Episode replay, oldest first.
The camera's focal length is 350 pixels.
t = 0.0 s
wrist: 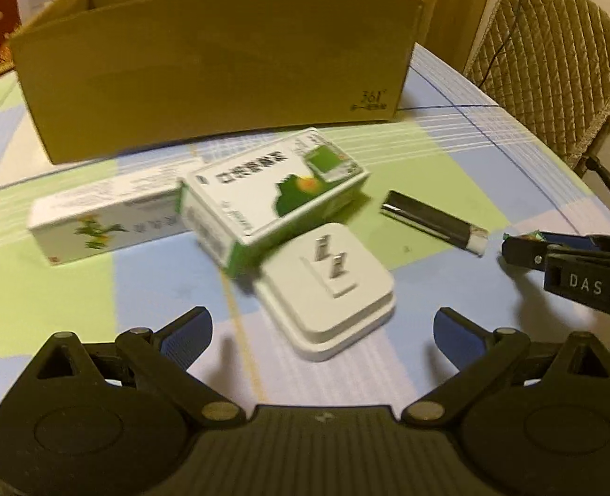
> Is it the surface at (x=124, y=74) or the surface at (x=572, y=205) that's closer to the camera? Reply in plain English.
The closer one is the surface at (x=124, y=74).
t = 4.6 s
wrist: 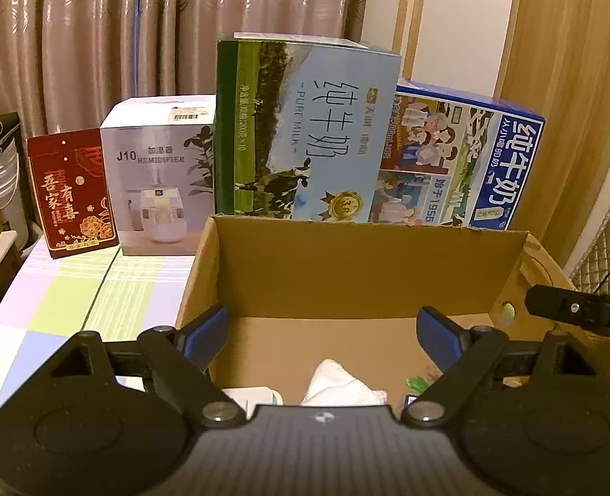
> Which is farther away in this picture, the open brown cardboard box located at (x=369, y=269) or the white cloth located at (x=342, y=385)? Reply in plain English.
The open brown cardboard box, I'd say.
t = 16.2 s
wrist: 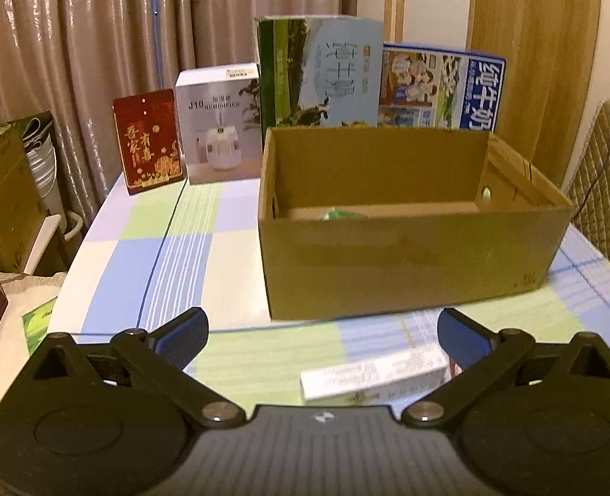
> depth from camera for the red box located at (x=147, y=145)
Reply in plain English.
Depth: 20.7 inches.
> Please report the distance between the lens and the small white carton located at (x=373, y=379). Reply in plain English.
That's 10.6 inches.
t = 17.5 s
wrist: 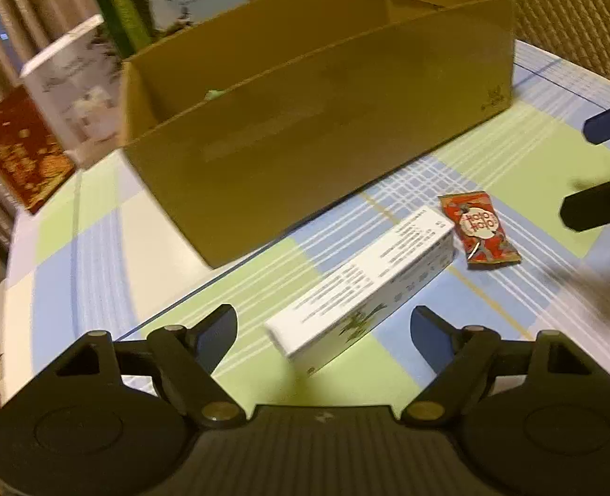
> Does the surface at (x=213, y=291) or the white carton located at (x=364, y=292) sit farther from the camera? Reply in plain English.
The more distant is the surface at (x=213, y=291).
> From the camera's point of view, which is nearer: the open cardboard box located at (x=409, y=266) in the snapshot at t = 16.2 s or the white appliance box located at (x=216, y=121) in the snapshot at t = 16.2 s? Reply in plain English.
That's the open cardboard box.
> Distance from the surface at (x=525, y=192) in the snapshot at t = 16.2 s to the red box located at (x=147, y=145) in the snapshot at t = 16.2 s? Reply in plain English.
Looks like 22.7 inches.
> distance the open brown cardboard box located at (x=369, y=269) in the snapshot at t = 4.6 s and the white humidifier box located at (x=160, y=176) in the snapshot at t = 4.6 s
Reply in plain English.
Around 10.0 inches.
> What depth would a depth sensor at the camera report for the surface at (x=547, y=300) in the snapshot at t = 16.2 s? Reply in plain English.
Maybe 14.4 inches.
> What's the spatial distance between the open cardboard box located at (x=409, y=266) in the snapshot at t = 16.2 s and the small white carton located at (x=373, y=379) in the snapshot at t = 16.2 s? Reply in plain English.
Close to 4.5 inches.
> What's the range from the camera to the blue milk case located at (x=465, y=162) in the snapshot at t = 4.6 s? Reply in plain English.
Estimated at 18.5 inches.
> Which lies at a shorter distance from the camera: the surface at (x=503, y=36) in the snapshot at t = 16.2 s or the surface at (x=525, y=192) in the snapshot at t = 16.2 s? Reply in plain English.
The surface at (x=525, y=192) in the snapshot at t = 16.2 s is closer to the camera.
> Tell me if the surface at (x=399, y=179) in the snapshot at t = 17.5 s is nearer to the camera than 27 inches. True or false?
True
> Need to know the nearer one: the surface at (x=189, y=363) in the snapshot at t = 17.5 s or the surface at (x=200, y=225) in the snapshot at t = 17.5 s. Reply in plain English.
The closer one is the surface at (x=189, y=363) in the snapshot at t = 17.5 s.
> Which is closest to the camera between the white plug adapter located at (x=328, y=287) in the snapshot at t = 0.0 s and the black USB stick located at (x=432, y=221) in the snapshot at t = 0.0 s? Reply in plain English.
The white plug adapter sits closer.
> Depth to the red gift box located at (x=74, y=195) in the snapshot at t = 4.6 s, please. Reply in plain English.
The depth is 14.6 inches.
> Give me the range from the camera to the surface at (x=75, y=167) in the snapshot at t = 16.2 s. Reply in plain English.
Maybe 52.0 inches.
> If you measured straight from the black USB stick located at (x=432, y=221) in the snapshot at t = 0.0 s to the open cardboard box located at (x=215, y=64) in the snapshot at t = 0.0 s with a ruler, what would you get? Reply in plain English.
Looks like 7.8 inches.
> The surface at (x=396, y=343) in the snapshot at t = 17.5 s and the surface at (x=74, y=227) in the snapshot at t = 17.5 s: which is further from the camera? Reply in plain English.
The surface at (x=74, y=227) in the snapshot at t = 17.5 s is more distant.
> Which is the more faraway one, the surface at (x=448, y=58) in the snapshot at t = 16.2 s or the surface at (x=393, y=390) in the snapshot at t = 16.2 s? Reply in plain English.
Probably the surface at (x=448, y=58) in the snapshot at t = 16.2 s.
